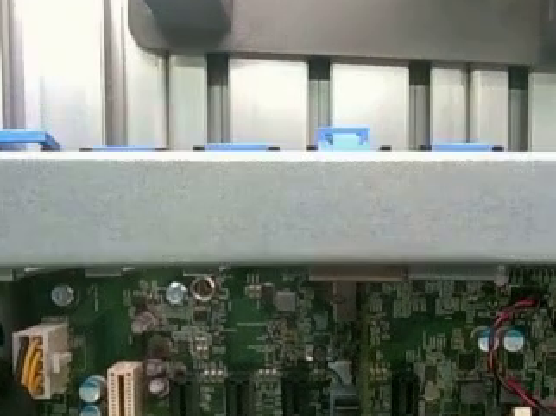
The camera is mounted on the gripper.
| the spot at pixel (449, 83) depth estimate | 27.3 centimetres |
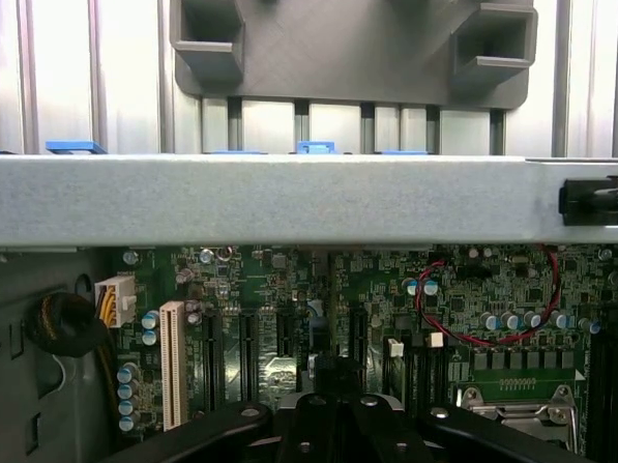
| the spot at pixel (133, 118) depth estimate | 24.4 centimetres |
